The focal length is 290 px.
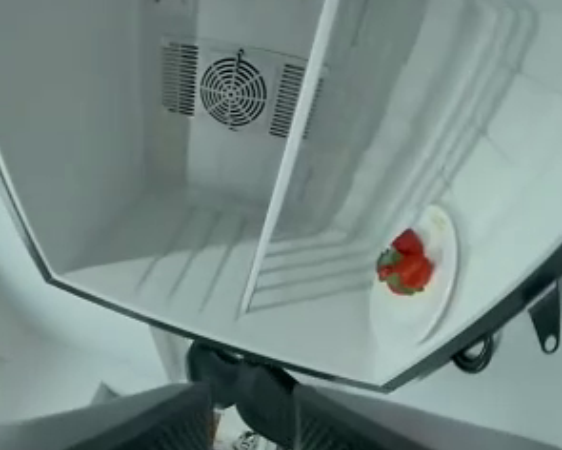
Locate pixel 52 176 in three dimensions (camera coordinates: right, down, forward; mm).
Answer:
(-233, -55, 243)

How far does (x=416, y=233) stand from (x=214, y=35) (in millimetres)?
308

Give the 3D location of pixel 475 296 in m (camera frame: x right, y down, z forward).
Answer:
(0.153, 0.053, 0.201)

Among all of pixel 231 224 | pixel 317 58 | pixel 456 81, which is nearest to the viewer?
pixel 317 58

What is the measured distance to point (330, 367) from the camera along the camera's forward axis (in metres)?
0.294

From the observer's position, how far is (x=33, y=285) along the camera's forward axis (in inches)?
55.45

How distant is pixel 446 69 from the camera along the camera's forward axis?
0.901 feet

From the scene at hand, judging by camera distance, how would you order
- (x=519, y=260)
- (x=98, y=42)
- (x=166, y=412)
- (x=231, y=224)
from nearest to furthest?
(x=166, y=412) < (x=519, y=260) < (x=98, y=42) < (x=231, y=224)

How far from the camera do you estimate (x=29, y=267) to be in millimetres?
1251

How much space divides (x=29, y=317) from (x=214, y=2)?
9.709 ft

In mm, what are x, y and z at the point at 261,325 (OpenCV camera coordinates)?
(-21, 113, 310)

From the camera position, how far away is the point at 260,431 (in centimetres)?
49.0

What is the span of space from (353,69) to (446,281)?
0.235 meters

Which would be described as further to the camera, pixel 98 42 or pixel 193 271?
pixel 193 271

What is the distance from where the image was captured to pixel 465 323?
20.6 centimetres

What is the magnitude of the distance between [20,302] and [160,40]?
2.553 metres

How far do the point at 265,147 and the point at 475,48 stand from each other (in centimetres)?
26.7

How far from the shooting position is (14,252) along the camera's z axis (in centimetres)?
118.1

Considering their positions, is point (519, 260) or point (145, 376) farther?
point (145, 376)

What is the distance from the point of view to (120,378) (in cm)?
218.2

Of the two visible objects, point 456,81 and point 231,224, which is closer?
point 456,81

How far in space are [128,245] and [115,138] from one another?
5.50 inches

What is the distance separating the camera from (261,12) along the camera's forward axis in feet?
0.888
